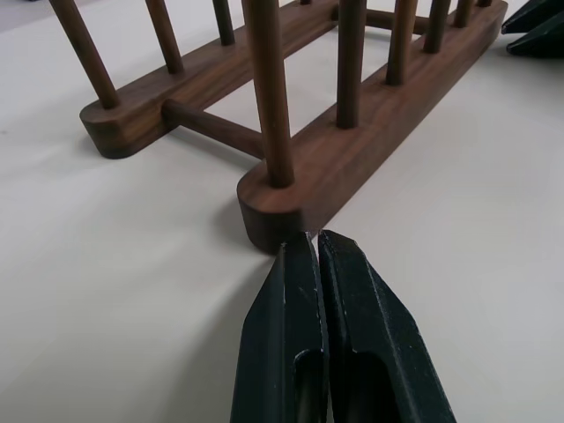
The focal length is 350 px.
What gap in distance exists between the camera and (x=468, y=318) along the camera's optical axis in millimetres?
92

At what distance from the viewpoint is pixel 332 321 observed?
0.221 feet

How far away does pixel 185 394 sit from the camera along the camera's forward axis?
0.277ft

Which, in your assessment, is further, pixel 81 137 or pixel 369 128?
pixel 81 137

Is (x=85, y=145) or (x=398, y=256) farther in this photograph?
(x=85, y=145)

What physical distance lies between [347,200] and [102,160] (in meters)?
0.111

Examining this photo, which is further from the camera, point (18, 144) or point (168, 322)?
point (18, 144)

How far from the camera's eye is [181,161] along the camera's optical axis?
0.499ft

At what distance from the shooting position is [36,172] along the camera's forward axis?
0.154 metres

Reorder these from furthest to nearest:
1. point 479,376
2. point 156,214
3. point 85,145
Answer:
1. point 85,145
2. point 156,214
3. point 479,376

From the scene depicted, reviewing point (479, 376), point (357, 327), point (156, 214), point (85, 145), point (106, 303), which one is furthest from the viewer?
point (85, 145)

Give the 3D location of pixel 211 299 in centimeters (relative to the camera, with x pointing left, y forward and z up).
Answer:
(2.1, 10.3, -2.6)

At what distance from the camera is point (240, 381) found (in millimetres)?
56

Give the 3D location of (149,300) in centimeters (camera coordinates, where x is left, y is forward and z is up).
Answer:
(4.0, 10.4, -2.6)

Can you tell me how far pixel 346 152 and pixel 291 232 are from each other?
34 millimetres

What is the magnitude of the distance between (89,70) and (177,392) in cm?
13.0

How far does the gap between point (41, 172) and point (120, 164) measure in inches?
1.39

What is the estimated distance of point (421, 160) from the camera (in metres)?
0.139

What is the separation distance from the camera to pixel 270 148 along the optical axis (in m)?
0.099

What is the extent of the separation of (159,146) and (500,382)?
0.499ft

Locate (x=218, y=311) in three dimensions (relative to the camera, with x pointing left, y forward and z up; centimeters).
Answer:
(1.8, 10.0, -2.8)

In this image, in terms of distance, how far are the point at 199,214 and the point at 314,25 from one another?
168mm

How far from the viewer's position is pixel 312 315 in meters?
0.064
